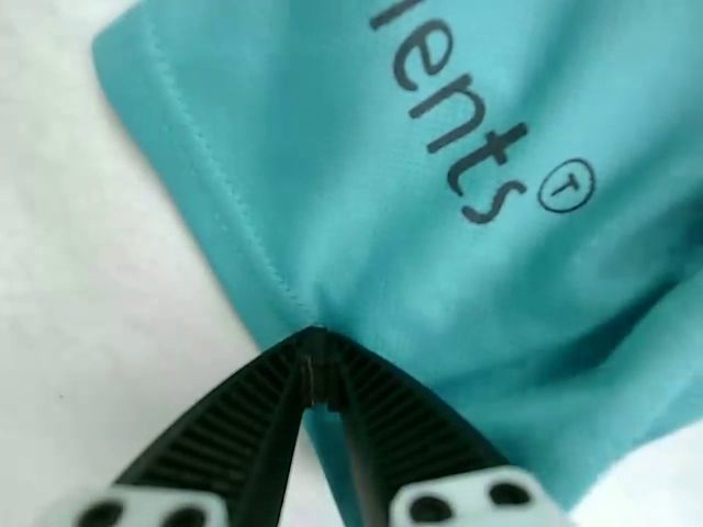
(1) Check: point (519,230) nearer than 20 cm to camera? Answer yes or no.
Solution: yes
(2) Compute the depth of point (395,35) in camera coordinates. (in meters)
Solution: 0.103 m
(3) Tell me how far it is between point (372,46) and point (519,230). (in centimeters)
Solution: 5.0 cm
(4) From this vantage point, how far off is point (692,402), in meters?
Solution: 0.114 m
